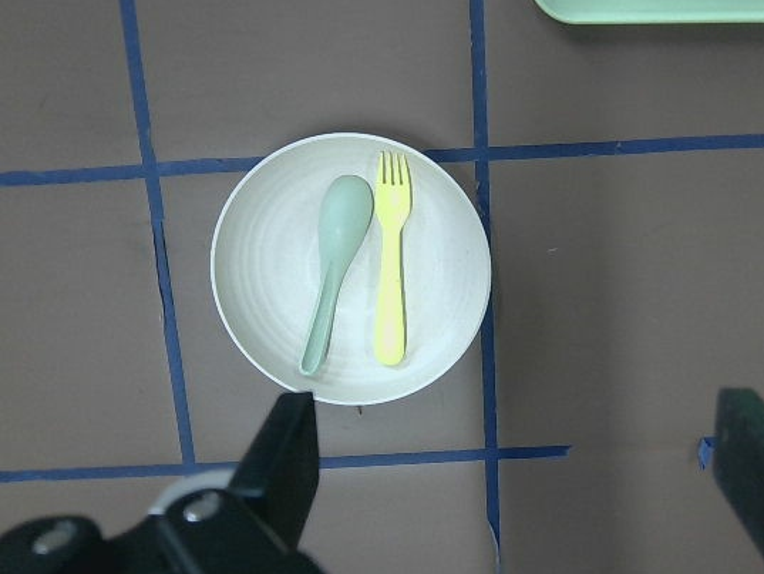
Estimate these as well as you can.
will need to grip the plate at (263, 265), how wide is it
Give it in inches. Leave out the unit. 7.8
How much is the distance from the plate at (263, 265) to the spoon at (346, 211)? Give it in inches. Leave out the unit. 3.0
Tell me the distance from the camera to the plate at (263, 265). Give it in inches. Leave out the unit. 19.4
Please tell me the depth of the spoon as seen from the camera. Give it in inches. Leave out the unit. 18.7
